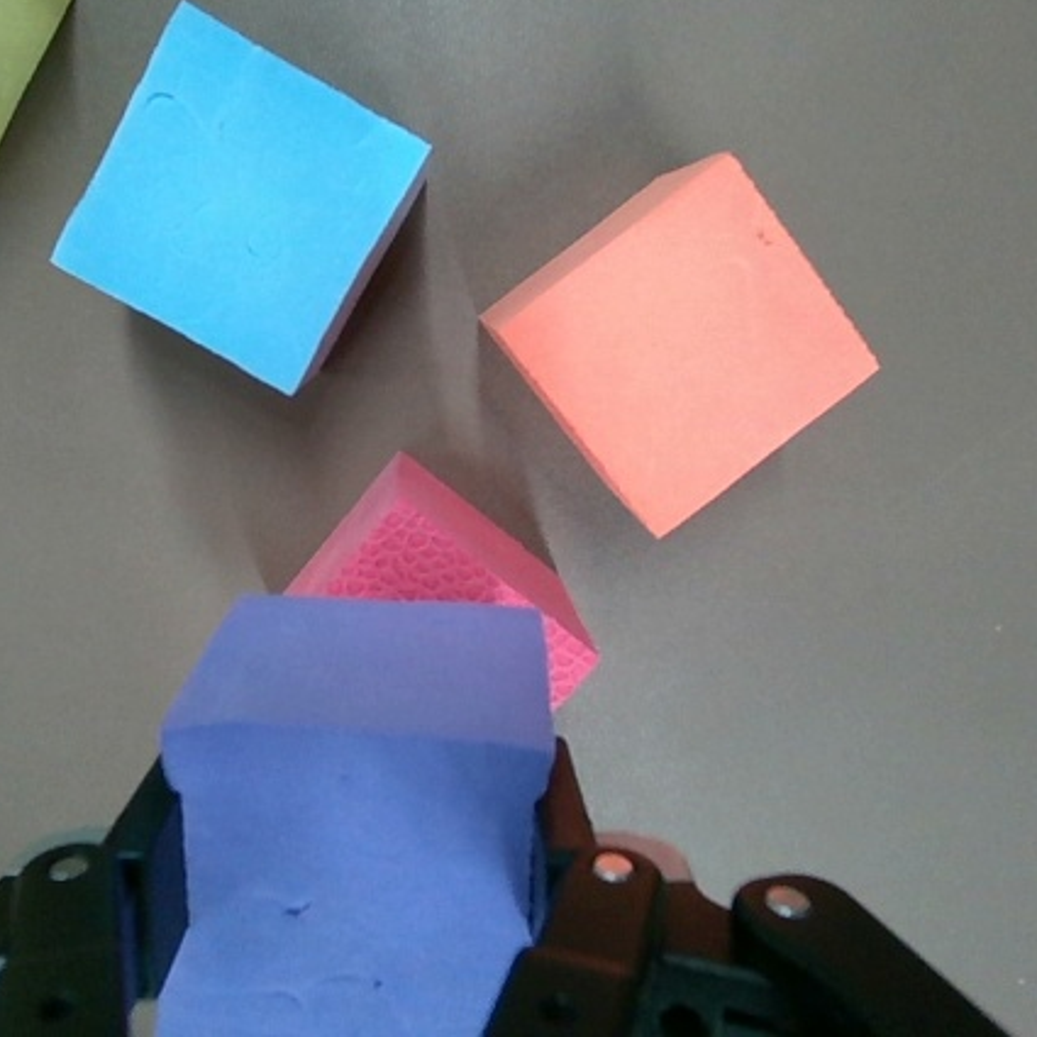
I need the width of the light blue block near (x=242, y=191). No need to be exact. About 6 cm.
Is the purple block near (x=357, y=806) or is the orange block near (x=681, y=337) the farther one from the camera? The orange block sits farther back.
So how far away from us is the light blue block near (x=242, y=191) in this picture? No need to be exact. That's 20 cm.
